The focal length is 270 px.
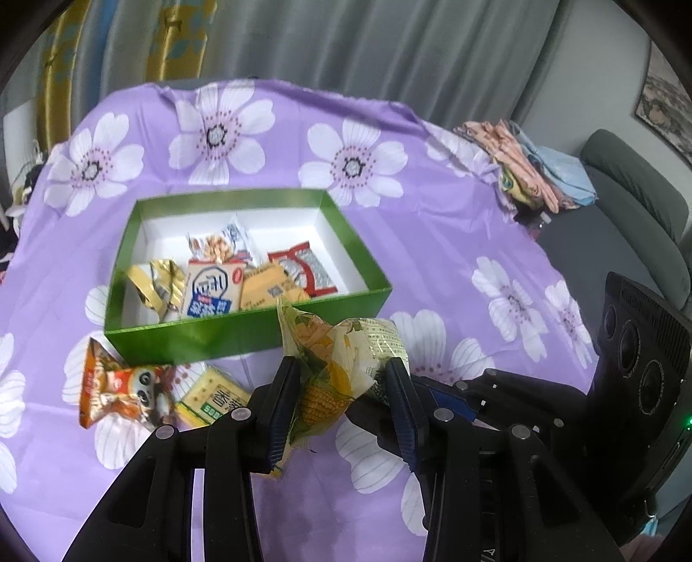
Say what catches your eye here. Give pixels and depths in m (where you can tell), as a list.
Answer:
- orange panda packet [116, 394]
- blue-and-white packet [212, 294]: 0.241 m
- grey sofa [626, 207]
- yellow-green packet [212, 402]: 0.192 m
- yellow corn-print snack packet [328, 346]: 0.109 m
- green box [242, 333]: 0.216 m

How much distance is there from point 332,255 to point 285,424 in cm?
30.4

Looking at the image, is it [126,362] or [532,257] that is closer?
[126,362]

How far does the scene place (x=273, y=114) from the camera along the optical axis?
0.43 meters

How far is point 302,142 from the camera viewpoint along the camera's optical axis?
478 millimetres

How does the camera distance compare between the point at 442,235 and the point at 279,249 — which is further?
the point at 442,235

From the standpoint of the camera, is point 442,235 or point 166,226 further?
point 442,235

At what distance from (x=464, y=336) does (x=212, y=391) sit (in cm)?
32.2

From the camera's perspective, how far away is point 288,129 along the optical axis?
17.92 inches

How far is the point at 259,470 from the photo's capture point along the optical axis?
0.07 m

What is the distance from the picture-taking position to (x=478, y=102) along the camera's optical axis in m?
0.90

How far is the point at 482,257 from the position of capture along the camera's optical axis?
1.731 feet

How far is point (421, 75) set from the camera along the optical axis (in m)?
0.78

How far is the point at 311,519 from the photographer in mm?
157

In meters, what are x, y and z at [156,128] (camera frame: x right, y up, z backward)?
(-0.368, 0.328, -0.348)

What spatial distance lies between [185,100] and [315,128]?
10.74 inches

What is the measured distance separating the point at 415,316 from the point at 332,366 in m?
0.26

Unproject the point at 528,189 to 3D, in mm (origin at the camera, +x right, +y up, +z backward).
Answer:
(528, 302, -583)
